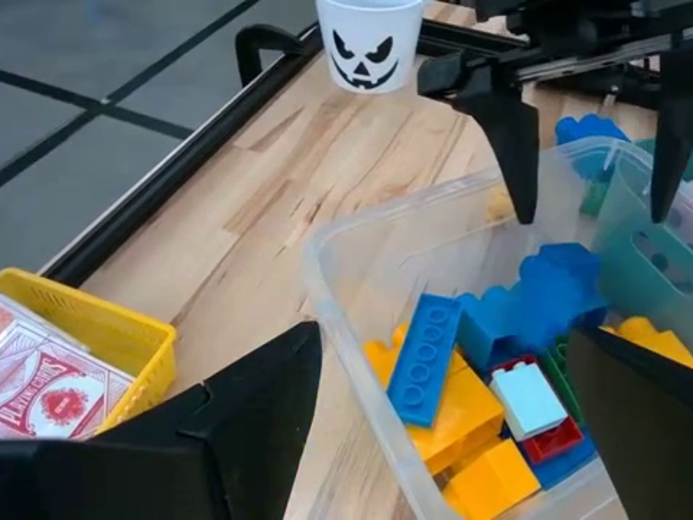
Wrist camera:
> A horizontal scan of the image sees the red-and-white card pack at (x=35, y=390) before the blue brick at (x=420, y=373). At which edge, left or right, does the scan finish?
right
> From the camera's view, the yellow brick at (x=497, y=481) is on which side of the red-and-white card pack: right or left?
right
